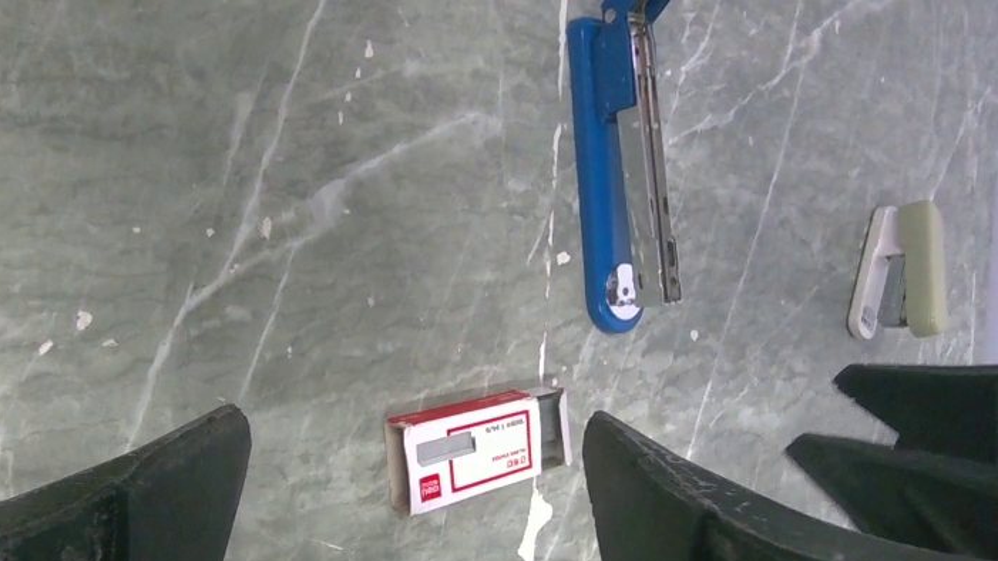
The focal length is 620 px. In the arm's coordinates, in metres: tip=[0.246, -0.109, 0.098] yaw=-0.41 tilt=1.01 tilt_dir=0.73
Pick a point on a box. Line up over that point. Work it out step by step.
Box: pixel (476, 444)
Where the gripper would land: (283, 389)
Gap right in the picture ≈ 0.077 m
Gap up in the picture ≈ -0.025 m
Picture right, in the arm's axes = (cos(yaw), sin(yaw)) = (cos(-0.41), sin(-0.41)) = (0.917, -0.399)
Picture up, in the arm's axes = (-sin(yaw), cos(yaw)) = (0.399, 0.917)
Move = gap right * picture right + gap up * picture up = 0.077 * (0.917, -0.399) + (-0.025) * (0.399, 0.917) = (0.061, -0.054) m
New position = tip + move = (0.246, -0.109) + (0.061, -0.054) = (0.307, -0.163) m
Length of the move = sqrt(0.061^2 + (-0.054)^2) = 0.081 m
Lined up already (within 0.02 m)? 0.081 >= 0.02, so no
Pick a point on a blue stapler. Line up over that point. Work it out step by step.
Blue stapler: pixel (629, 255)
Where the gripper would land: (283, 389)
Gap right in the picture ≈ 0.170 m
Gap up in the picture ≈ 0.061 m
Picture right, in the arm's axes = (cos(yaw), sin(yaw)) = (cos(-0.41), sin(-0.41)) = (0.917, -0.399)
Picture up, in the arm's axes = (-sin(yaw), cos(yaw)) = (0.399, 0.917)
Move = gap right * picture right + gap up * picture up = 0.170 * (0.917, -0.399) + 0.061 * (0.399, 0.917) = (0.180, -0.012) m
New position = tip + move = (0.246, -0.109) + (0.180, -0.012) = (0.426, -0.121) m
Length of the move = sqrt(0.180^2 + (-0.012)^2) = 0.180 m
Lined up already (within 0.02 m)? 0.180 >= 0.02, so no
